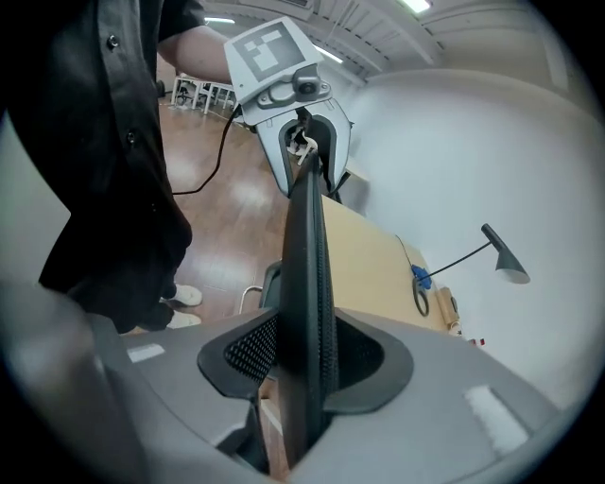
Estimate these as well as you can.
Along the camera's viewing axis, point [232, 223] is 118.5 cm out.
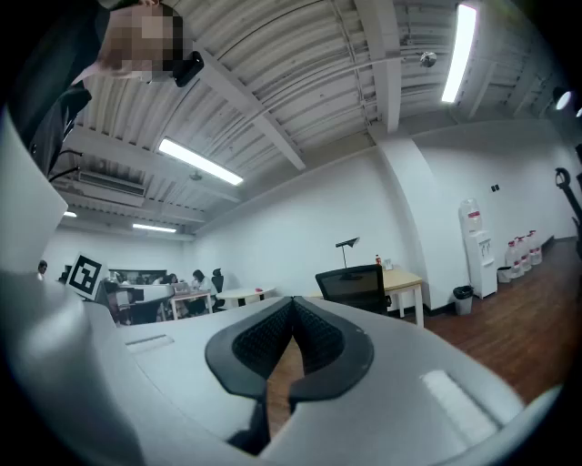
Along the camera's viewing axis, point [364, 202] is 201.9 cm out.
